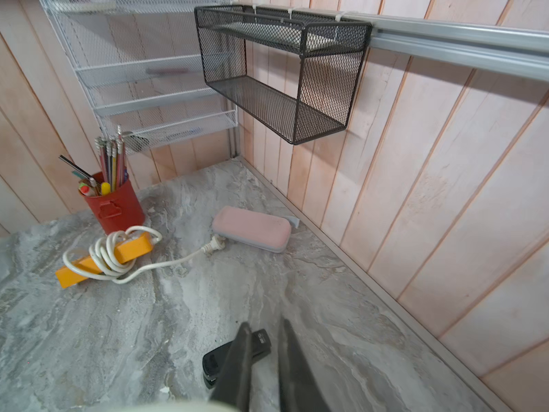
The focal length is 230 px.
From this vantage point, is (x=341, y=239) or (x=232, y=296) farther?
(x=341, y=239)

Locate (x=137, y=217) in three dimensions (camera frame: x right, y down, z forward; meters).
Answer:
(-0.316, 0.024, 0.521)

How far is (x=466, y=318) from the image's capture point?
0.365m

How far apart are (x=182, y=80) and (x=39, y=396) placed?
0.623 m

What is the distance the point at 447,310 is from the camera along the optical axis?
15.18 inches

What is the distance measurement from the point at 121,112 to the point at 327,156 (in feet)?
1.588

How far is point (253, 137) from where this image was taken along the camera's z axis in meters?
0.724

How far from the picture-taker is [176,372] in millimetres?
342

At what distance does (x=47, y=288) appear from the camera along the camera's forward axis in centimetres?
42.7

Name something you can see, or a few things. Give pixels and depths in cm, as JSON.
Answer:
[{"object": "tabletop", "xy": [58, 339], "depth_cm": 36.7}]

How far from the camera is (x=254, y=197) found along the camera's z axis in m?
0.632

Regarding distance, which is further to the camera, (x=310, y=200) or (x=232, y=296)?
(x=310, y=200)

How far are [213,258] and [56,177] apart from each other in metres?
0.465

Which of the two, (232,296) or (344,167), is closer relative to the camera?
(232,296)

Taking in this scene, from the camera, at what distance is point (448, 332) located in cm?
39.5

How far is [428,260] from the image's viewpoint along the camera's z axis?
15.24 inches

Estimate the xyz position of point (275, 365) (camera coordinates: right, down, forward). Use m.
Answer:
(0.000, 0.228, 0.355)

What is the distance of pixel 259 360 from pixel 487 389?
33.3 cm
